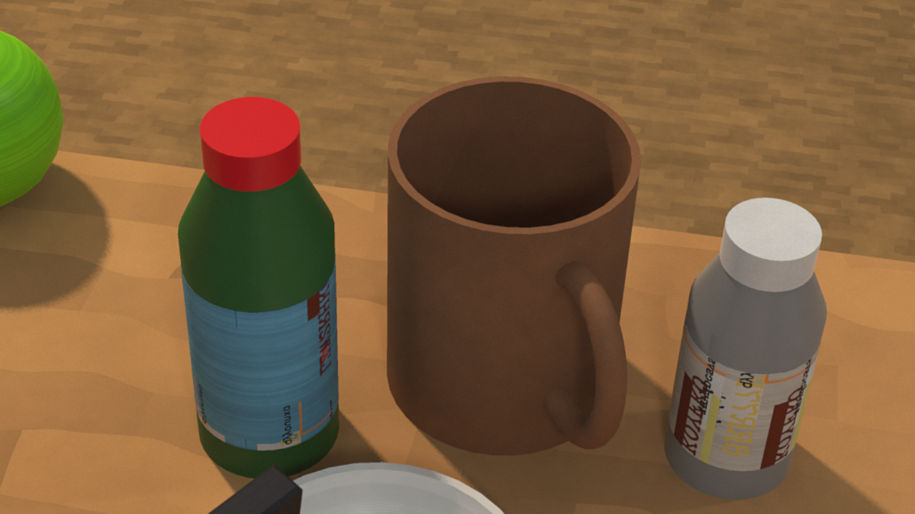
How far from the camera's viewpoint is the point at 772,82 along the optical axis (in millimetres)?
2166

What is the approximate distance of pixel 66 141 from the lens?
2030mm

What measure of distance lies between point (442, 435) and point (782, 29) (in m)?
1.760

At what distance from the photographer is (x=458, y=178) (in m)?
0.605

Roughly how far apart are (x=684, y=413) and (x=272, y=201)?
0.524ft

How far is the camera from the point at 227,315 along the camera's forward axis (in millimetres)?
529

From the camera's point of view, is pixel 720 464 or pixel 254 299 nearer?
pixel 254 299

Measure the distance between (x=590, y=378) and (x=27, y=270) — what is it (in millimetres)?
227

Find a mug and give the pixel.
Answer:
[508,289]

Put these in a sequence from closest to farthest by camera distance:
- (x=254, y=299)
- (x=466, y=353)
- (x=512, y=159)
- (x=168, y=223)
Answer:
1. (x=254, y=299)
2. (x=466, y=353)
3. (x=512, y=159)
4. (x=168, y=223)

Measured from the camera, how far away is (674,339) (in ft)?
2.089

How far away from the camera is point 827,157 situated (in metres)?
2.054

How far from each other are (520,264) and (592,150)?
0.237 feet

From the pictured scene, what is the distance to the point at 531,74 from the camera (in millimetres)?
2162

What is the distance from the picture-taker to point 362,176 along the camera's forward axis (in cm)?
199.8

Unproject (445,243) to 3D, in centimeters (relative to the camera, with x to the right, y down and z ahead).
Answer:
(-0.4, -0.4, 53.3)

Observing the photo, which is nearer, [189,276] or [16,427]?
[189,276]

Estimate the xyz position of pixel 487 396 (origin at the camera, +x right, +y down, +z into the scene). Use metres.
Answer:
(0.010, 0.047, 0.571)
